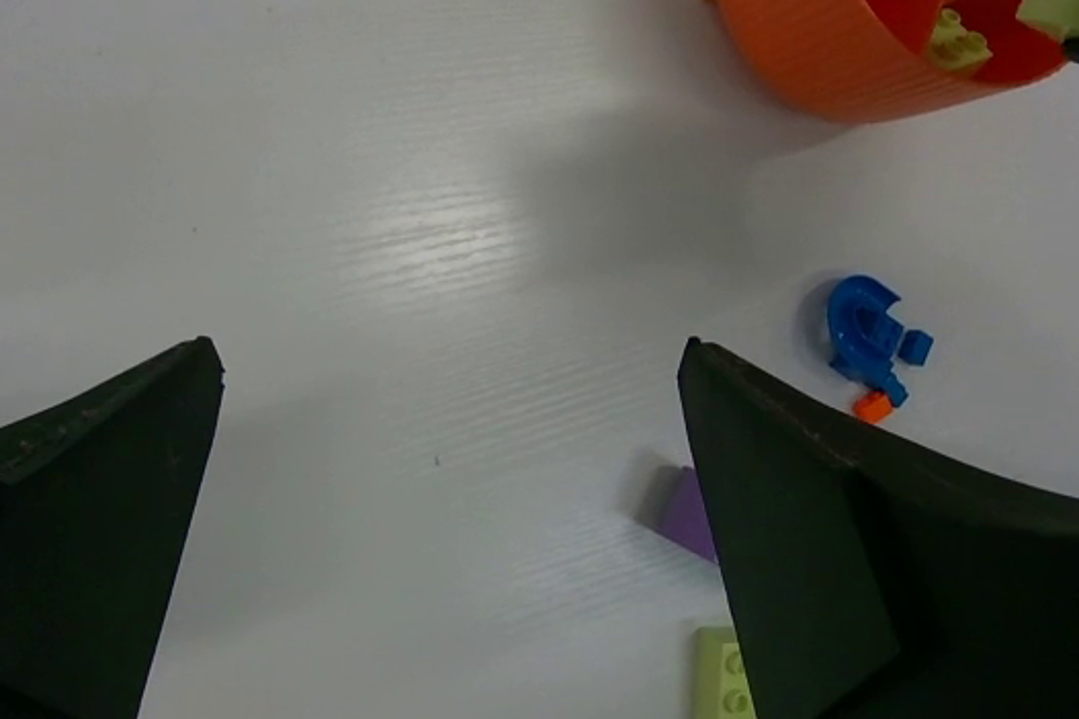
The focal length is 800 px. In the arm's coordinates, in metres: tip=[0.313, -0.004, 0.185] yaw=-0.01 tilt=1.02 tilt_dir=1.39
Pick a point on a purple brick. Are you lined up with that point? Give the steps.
Purple brick: pixel (686, 527)
Going straight down, the gripper lands at: (348, 361)
Error right in the image ~ 0.138 m
Error up in the image ~ -0.071 m
Image right, in the arm's axes = (cos(yaw), sin(yaw)) = (cos(-0.01), sin(-0.01)) = (1.000, -0.010)
Image up, in the arm's axes = (-sin(yaw), cos(yaw)) = (0.010, 1.000)
Move = error right * image right + error up * image up = 0.138 * (1.000, -0.010) + (-0.071) * (0.010, 1.000) = (0.137, -0.072) m
Goal = tip + move = (0.313, -0.004) + (0.137, -0.072) = (0.450, -0.076) m
Length of the move = sqrt(0.137**2 + (-0.072)**2) = 0.155 m
Lined up (within 0.02 m)? 0.155 >= 0.02, so no
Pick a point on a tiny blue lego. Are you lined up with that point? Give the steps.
Tiny blue lego: pixel (865, 330)
Going straight down, the gripper lands at: (348, 361)
Error right in the image ~ 0.244 m
Error up in the image ~ 0.011 m
Image right, in the arm's axes = (cos(yaw), sin(yaw)) = (cos(-0.01), sin(-0.01)) = (1.000, -0.010)
Image up, in the arm's axes = (-sin(yaw), cos(yaw)) = (0.010, 1.000)
Move = error right * image right + error up * image up = 0.244 * (1.000, -0.010) + 0.011 * (0.010, 1.000) = (0.244, 0.009) m
Goal = tip + move = (0.313, -0.004) + (0.244, 0.009) = (0.557, 0.005) m
Length of the move = sqrt(0.244**2 + 0.009**2) = 0.244 m
Lined up (within 0.02 m)? 0.244 >= 0.02, so no
